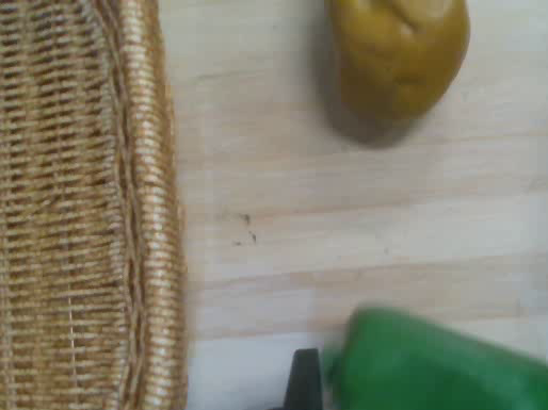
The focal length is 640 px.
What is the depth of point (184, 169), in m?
0.280
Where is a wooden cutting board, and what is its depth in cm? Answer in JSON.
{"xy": [477, 223], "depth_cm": 26.6}
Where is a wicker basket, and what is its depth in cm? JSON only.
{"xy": [93, 350], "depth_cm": 26.4}
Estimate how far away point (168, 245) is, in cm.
25.2
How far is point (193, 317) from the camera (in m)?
0.275
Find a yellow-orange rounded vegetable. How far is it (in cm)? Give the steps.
Position in the image: (401, 48)
Endpoints: (338, 60), (463, 60)
Apparent span = 463 − 338 = 125 px
True span ≈ 4.4 cm
Depth = focal length × true span ÷ apparent span = 640 × 4.4 ÷ 125 = 22.5 cm
